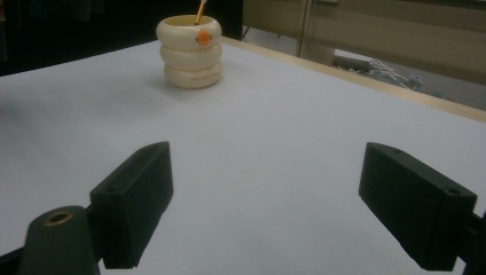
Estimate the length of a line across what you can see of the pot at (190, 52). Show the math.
Physical span ≈ 9.6 cm
Edges: (160, 52), (220, 50)
Span in the image = √((220 - 160)² + (52 - 50)²) = 60 px
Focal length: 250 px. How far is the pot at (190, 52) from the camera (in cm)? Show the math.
Distance from the camera = focal length × physical span / span in the image = 250 × 9.6 / 60 = 40.0 cm
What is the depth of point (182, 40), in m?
0.37
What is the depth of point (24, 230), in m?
0.21
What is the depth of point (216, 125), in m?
0.34
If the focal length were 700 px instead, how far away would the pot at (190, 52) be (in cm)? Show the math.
Distance from the camera = focal length × physical span / span in the image = 700 × 9.6 / 60 = 112.0 cm
